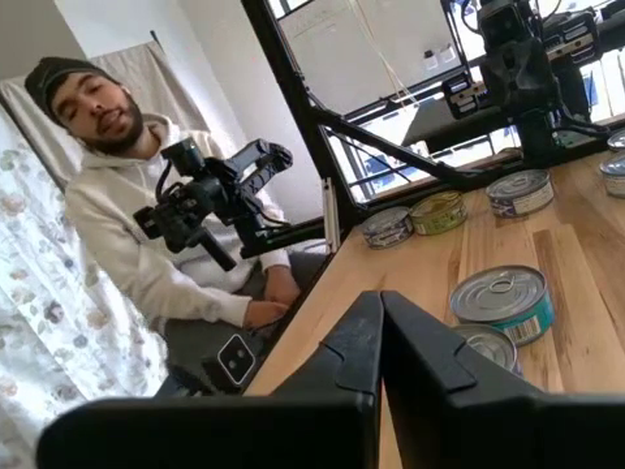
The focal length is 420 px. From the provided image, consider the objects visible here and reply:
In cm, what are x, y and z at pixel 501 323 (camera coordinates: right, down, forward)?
(15.3, 7.2, 33.1)

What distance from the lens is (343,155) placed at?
0.85 m

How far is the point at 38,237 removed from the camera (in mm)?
1590

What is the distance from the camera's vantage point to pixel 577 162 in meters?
0.62

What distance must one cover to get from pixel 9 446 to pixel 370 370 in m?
1.74

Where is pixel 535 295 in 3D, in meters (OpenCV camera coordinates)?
(0.185, 0.050, 0.336)

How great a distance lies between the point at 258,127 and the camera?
10.207 feet

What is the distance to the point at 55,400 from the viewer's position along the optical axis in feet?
4.94

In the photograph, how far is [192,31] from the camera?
9.624 ft

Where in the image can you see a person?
(115,209)

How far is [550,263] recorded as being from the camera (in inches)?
16.69

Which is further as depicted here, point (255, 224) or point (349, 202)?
point (255, 224)

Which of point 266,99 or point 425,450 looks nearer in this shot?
point 425,450

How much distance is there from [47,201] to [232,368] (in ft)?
4.95

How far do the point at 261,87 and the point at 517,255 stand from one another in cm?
281.4

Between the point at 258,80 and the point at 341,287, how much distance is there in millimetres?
2686

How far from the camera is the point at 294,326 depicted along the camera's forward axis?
21.88 inches

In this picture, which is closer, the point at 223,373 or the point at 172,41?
the point at 223,373
